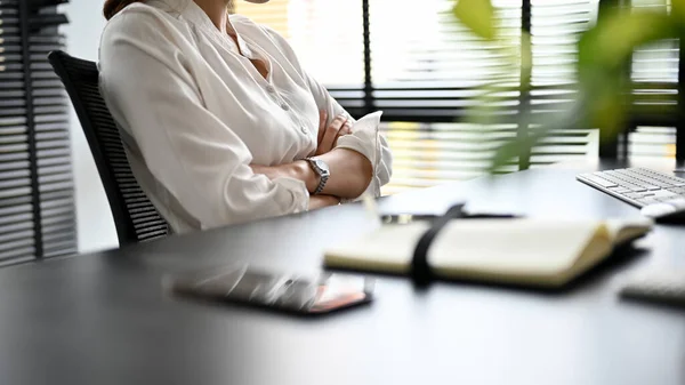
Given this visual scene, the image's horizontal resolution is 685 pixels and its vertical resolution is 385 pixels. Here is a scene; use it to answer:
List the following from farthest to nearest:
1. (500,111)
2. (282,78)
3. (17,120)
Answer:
(17,120) > (282,78) > (500,111)

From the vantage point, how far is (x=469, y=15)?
293mm

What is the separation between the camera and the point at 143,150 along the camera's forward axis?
5.55 ft

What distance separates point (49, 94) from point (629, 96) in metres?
3.37

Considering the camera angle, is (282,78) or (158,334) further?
(282,78)

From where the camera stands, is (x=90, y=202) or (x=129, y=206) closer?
(x=129, y=206)

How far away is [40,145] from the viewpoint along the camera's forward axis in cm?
343

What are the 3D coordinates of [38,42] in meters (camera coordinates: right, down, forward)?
(-1.19, -0.58, 3.39)

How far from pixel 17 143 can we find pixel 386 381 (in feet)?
10.1

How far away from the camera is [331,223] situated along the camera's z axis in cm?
121

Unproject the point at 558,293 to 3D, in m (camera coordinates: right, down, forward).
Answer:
(0.19, 0.09, 0.78)

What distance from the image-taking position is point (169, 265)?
0.96 meters

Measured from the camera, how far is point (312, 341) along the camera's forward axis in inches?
26.0

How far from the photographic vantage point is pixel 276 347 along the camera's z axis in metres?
0.64

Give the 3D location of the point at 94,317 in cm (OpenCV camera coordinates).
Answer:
(-21, 11, 75)

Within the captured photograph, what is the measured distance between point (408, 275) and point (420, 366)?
0.27 metres

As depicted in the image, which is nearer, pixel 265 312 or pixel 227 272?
pixel 265 312

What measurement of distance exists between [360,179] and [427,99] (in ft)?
4.78

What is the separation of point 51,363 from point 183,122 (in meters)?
1.09

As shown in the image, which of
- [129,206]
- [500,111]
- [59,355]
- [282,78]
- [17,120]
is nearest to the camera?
[500,111]

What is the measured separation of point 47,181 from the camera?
343 cm

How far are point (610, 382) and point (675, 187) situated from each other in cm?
104

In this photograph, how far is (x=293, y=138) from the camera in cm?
195
